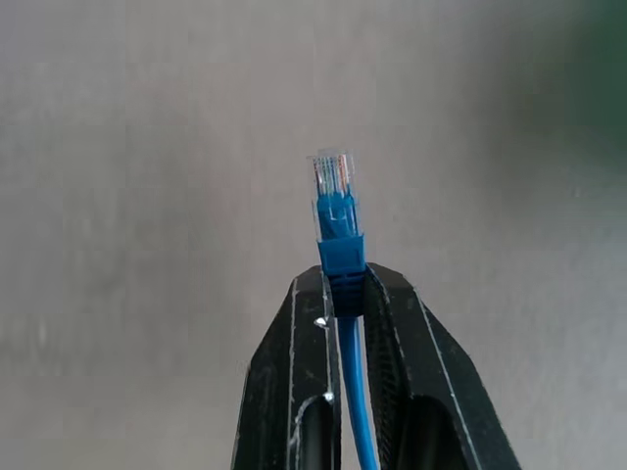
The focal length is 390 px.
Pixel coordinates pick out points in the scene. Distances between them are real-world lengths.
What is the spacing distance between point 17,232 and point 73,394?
0.192 feet

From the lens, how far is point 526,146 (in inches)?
5.04

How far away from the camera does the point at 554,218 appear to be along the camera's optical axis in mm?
130

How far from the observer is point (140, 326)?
0.428 feet

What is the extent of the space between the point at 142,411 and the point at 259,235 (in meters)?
0.073

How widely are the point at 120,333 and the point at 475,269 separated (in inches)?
4.84

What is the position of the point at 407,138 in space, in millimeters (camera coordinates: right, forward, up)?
(32, 128, 32)

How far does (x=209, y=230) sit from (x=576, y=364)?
0.134 meters

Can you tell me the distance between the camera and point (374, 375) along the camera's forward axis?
0.076m

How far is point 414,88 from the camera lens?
126 mm

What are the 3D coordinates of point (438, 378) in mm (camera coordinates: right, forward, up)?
(20, 61, -23)

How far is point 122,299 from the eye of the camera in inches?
5.12

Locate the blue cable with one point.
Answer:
[339, 250]

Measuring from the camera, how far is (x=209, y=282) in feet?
0.427

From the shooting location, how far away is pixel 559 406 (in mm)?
133
